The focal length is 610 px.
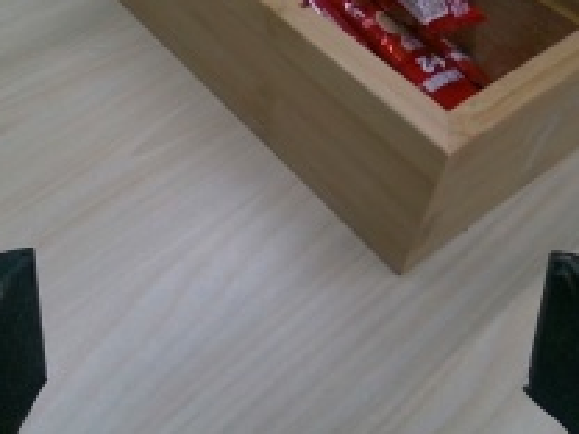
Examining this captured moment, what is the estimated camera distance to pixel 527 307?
9.47 inches

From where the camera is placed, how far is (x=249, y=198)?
0.265 meters

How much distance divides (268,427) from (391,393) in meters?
0.046

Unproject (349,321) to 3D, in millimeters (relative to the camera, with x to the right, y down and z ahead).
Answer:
(22, 40, 233)

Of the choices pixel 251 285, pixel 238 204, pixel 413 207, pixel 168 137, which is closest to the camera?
pixel 413 207

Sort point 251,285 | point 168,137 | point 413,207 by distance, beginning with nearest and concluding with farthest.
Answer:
point 413,207 → point 251,285 → point 168,137

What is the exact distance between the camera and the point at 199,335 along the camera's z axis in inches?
8.96

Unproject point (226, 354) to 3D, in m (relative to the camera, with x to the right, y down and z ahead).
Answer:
(-0.024, 0.052, 0.224)

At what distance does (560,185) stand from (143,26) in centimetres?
22.4

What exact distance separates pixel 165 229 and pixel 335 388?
9.7 centimetres

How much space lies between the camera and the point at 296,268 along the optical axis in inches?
9.69

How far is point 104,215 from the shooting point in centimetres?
25.7

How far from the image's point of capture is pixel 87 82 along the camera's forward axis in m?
0.304

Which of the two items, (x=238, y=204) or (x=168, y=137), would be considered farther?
(x=168, y=137)

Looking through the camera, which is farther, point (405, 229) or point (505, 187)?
point (505, 187)

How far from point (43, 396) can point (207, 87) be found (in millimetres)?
166

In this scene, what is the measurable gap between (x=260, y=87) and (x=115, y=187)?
7.8 cm

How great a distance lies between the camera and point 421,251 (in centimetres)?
24.0

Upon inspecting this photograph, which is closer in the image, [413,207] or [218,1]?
[413,207]

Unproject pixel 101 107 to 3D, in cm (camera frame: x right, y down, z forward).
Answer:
(-9.3, -5.4, 29.4)

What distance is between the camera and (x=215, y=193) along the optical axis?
267 millimetres

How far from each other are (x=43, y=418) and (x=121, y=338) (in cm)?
4.0

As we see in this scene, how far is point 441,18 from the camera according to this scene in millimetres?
219
